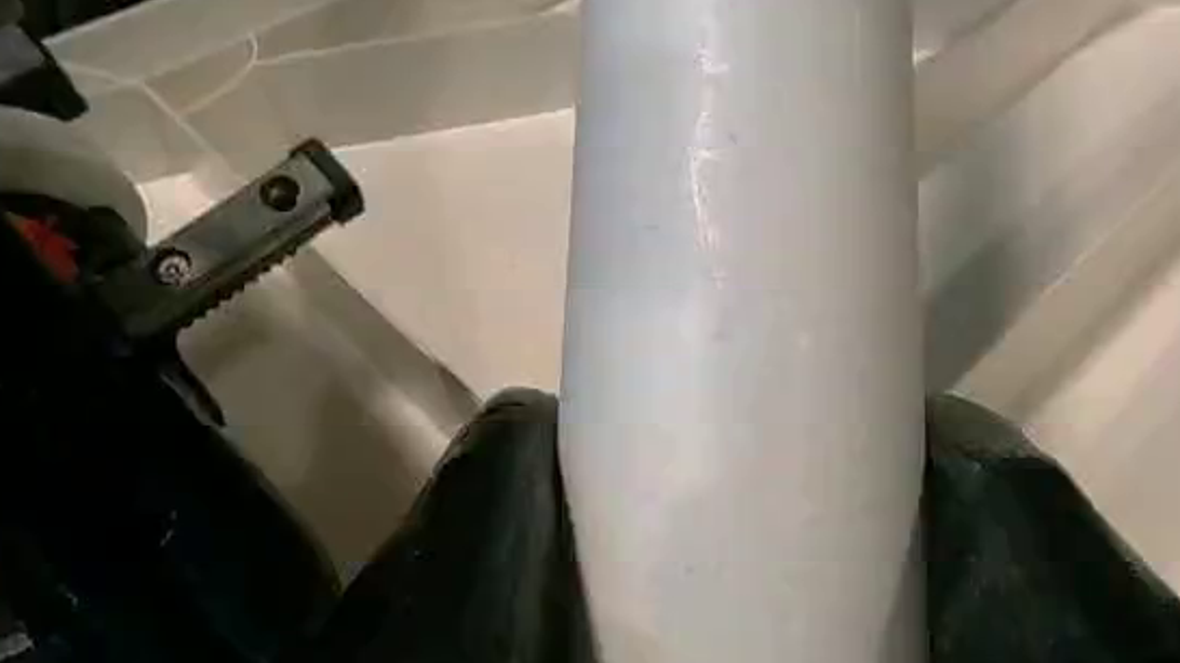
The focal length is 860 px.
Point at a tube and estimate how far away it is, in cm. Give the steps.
Pixel: (746, 268)
Endpoints: (565, 357), (922, 351)
Apparent size = sqrt((922 - 565)^2 + (357 - 351)^2) = 357 px
Physical size: about 4.0 cm
Depth = focal length * physical size / apparent size = 860 * 4.0 / 357 = 9.6 cm
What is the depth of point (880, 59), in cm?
9.9
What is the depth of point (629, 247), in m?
0.09
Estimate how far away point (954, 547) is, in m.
0.09
